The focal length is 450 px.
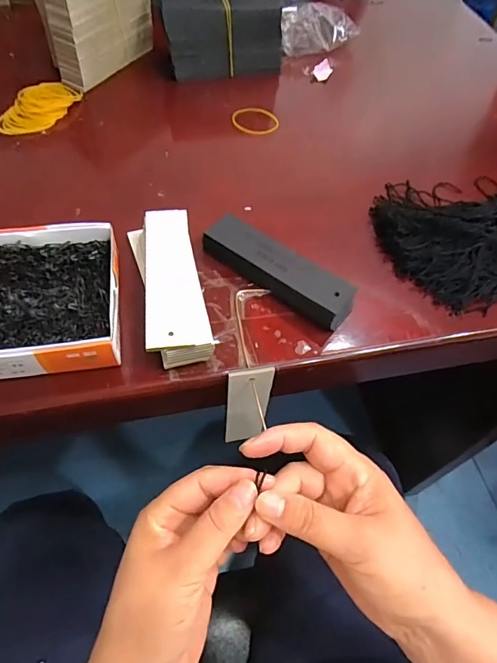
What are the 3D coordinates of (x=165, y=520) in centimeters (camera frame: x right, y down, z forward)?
(-4.7, 10.7, 25.5)

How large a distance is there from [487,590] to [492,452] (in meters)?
0.31

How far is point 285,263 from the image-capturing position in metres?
0.35

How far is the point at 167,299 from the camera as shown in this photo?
312 mm

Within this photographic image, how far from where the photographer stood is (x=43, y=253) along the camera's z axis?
33.7cm

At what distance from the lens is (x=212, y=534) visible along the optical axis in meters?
0.23

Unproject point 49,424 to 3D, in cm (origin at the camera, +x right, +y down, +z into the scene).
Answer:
(-43.3, 20.1, 97.6)

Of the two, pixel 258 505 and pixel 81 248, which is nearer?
pixel 258 505

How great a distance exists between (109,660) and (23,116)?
1.554 feet

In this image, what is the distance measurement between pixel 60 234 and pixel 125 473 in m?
0.76

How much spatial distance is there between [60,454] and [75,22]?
0.82m

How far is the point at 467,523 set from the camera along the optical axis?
3.200 ft

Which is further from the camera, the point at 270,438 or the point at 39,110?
the point at 39,110

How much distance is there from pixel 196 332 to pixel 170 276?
0.05 m

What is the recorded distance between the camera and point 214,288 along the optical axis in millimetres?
355

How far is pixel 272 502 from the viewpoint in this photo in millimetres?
244

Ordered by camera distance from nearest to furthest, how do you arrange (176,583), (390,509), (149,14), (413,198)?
(176,583) → (390,509) → (413,198) → (149,14)

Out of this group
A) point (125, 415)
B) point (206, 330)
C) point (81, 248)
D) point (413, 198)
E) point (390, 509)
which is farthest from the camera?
point (125, 415)

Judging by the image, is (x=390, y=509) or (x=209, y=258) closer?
(x=390, y=509)

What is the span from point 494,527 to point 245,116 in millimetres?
963

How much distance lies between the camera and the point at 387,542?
23.1cm

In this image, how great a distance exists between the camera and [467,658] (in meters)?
0.23

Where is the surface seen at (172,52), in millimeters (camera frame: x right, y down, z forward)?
(-84, -307, 494)
